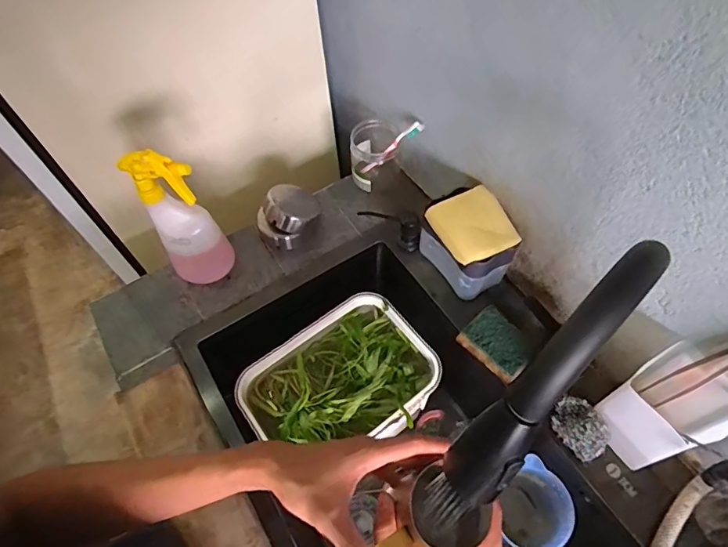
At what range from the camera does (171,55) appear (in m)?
0.926

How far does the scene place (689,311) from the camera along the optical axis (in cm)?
49.6

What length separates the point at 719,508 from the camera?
0.518 meters

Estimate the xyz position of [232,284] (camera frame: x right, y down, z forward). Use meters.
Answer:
(-0.218, 0.018, 0.769)

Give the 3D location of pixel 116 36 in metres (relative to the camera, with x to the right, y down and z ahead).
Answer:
(-0.476, -0.455, 0.889)

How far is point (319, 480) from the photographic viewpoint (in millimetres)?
394

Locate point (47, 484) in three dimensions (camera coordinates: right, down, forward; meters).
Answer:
(-0.279, 0.186, 0.407)

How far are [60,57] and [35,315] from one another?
1219mm

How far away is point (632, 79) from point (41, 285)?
6.875ft

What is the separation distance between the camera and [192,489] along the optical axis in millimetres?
416

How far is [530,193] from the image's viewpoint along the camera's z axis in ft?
2.010

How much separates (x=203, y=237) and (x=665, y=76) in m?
0.586

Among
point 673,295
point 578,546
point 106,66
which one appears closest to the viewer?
point 673,295

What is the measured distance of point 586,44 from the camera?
44.5 centimetres

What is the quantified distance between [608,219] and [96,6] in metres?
0.937

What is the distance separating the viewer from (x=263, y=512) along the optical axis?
0.577 metres

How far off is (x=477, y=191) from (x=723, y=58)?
0.349m

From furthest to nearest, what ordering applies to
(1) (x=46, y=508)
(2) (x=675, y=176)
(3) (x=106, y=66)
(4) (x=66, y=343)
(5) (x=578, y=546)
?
1. (4) (x=66, y=343)
2. (3) (x=106, y=66)
3. (5) (x=578, y=546)
4. (2) (x=675, y=176)
5. (1) (x=46, y=508)

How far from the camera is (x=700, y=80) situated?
372mm

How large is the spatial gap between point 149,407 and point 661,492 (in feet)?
2.253

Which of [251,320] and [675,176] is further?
[251,320]

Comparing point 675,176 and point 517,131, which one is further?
point 517,131

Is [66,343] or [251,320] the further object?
[66,343]
